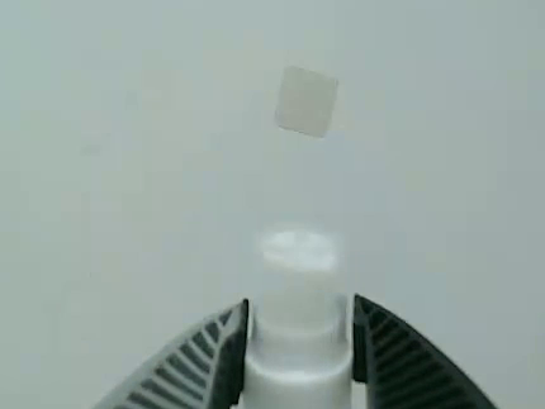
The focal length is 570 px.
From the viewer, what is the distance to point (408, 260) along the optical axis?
23.57 inches

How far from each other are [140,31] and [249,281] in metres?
0.245

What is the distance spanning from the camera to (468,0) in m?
0.560

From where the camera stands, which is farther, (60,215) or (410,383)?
(60,215)

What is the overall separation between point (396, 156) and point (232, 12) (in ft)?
0.687

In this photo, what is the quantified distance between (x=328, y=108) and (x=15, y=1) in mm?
272

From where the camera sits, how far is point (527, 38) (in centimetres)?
58.5

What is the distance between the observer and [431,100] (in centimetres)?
57.0

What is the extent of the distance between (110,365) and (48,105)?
237 mm

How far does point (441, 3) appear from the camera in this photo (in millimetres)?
553

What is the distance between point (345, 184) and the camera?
564 millimetres

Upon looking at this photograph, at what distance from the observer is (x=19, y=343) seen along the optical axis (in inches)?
20.31

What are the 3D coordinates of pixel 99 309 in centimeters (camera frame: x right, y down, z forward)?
(-15.4, 9.4, 52.6)

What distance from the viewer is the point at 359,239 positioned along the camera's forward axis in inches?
22.81

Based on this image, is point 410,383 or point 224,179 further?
point 224,179

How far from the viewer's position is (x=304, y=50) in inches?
20.81

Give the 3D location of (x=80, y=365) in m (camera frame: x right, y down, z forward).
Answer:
(-0.173, 0.146, 0.533)

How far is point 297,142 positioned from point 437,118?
15.2 cm

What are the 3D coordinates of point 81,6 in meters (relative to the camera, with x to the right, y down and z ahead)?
(-0.152, -0.158, 0.478)

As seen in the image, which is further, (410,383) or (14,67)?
(14,67)

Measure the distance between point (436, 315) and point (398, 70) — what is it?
270mm
